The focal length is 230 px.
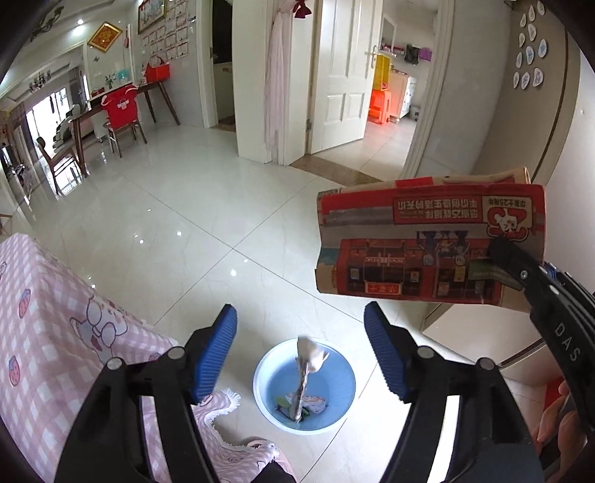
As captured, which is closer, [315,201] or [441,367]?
[441,367]

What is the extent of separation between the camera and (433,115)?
847 millimetres

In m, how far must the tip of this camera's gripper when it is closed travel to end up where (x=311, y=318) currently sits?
0.74

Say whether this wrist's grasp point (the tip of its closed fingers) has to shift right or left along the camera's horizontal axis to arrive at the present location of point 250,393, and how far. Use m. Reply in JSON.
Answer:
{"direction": "left", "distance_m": 0.162}

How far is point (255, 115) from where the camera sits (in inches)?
52.72

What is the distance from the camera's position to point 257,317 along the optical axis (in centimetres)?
82.3

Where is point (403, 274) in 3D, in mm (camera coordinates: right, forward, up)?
(69, 142, -17)

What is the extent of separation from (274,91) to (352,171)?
0.80 m

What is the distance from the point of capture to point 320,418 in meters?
0.51

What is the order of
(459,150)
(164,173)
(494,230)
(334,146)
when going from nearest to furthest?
1. (494,230)
2. (459,150)
3. (164,173)
4. (334,146)

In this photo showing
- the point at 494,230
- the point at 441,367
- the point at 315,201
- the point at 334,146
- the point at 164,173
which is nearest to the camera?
the point at 441,367

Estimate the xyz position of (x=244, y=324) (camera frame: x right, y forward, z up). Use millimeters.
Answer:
(-203, 799, -280)

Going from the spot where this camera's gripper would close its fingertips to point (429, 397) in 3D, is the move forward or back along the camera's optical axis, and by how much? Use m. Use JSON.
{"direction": "back", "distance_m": 0.079}

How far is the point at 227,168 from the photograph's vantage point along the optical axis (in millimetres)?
1550

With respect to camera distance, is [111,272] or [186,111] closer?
[111,272]

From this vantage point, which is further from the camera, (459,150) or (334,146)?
(334,146)

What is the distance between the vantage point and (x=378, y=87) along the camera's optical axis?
7.456 feet

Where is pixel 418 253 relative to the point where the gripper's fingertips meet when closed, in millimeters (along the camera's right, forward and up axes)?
(79, 8, 32)

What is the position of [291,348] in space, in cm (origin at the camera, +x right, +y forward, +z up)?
(-2.1, 54.9, -25.5)

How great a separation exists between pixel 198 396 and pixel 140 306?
1.00m

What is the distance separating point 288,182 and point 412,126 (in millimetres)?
2773

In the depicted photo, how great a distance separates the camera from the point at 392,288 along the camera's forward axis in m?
0.14

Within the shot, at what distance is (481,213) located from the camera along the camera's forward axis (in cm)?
11.5

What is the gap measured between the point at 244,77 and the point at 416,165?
1203 mm

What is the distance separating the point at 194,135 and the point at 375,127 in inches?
84.78

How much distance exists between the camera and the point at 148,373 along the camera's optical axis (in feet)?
0.21

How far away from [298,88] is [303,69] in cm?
14.6
